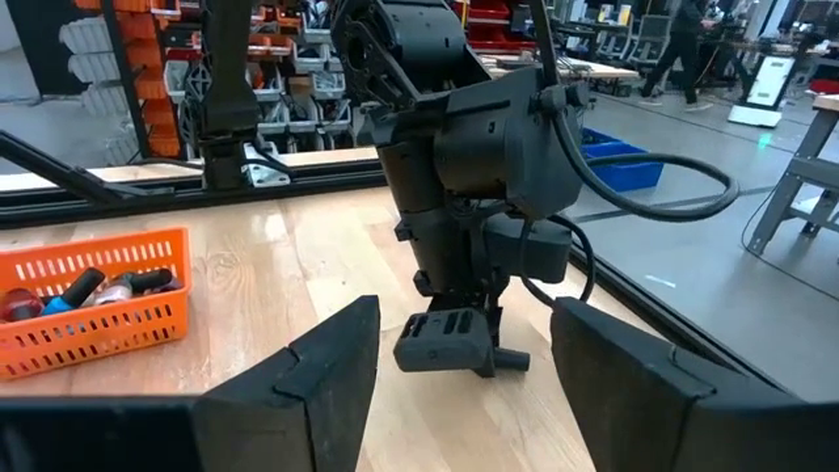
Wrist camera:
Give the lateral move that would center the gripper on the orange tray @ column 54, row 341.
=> 27.9 centimeters left.
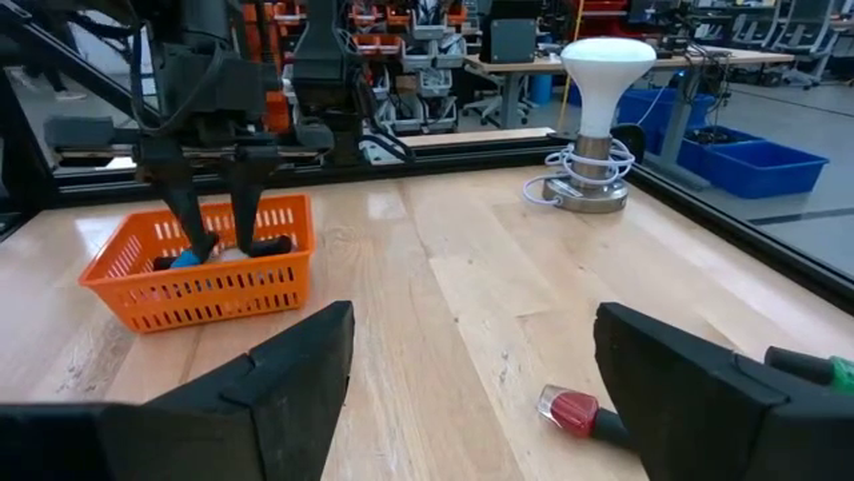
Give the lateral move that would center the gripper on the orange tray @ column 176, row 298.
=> 18.9 centimeters left.
